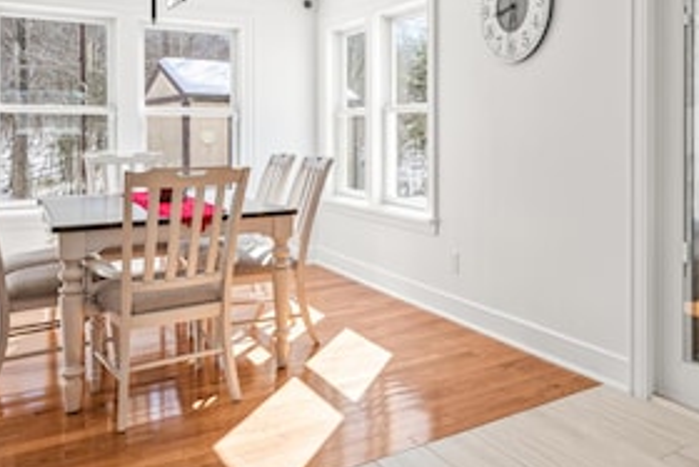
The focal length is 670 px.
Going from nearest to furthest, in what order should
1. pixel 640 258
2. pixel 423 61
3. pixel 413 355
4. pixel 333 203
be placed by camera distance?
pixel 640 258 → pixel 413 355 → pixel 423 61 → pixel 333 203

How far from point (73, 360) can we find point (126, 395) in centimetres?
40

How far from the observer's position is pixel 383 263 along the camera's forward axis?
5.33m

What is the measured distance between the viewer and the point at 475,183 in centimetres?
416

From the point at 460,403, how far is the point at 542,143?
1.41 metres

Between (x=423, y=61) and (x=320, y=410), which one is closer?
(x=320, y=410)

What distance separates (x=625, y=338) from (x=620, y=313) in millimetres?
117

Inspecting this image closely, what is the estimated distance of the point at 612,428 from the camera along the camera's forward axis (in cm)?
276

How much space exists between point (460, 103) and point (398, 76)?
112 cm

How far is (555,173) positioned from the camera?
3.46 metres

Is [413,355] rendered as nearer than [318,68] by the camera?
Yes

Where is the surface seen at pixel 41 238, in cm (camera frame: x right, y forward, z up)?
(-219, 559, 1)

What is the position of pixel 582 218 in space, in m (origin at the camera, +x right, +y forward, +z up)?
(1.20, 3.30, 0.08)

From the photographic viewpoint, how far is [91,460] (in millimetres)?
2891

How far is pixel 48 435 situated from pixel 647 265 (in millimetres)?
2614

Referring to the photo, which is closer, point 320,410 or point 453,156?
point 320,410

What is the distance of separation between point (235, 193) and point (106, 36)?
307 cm

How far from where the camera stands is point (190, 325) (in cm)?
437

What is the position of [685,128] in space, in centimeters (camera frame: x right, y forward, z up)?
(150, 276, 46)

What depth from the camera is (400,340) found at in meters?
4.08

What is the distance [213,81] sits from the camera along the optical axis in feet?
19.8

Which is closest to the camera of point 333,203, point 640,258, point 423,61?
point 640,258

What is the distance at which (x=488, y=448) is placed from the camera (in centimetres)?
269
